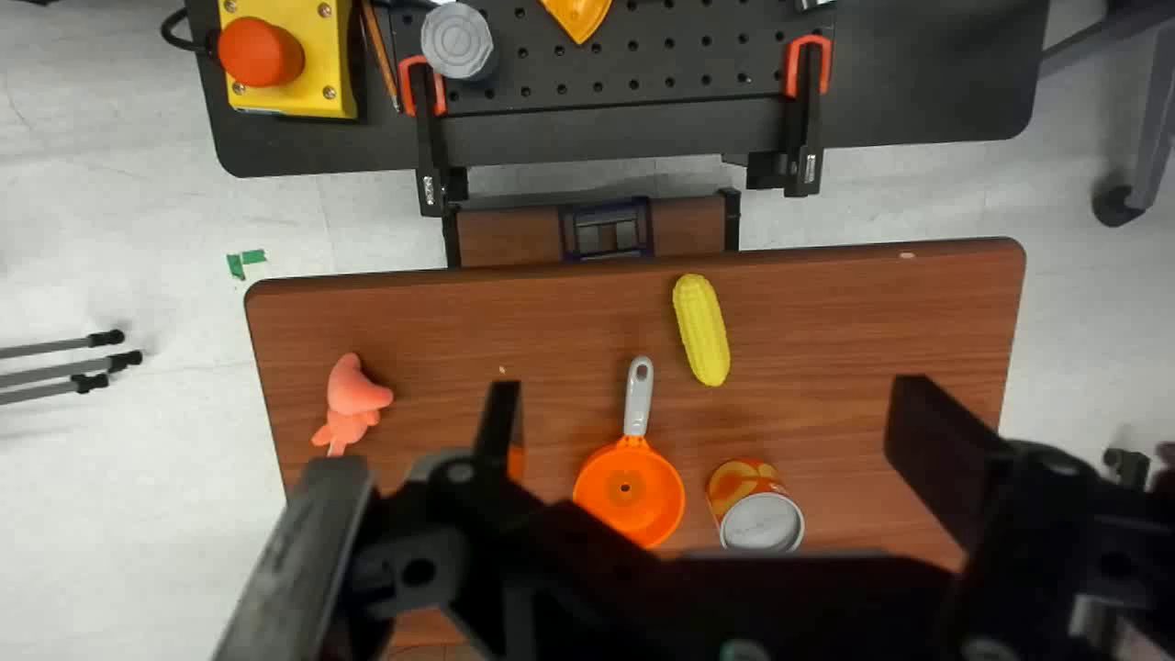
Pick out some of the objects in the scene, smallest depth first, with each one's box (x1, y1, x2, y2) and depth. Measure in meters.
- red emergency stop button: [217, 17, 304, 87], 0.413 m
- grey round cap: [420, 2, 496, 81], 0.428 m
- yellow plastic part: [218, 0, 358, 118], 0.448 m
- black clamp: [783, 34, 832, 197], 0.461 m
- black clamp: [398, 56, 468, 218], 0.469 m
- yellow plastic part: [673, 274, 731, 387], 0.482 m
- orange tin can: [707, 458, 805, 552], 0.529 m
- orange strainer: [572, 356, 685, 548], 0.562 m

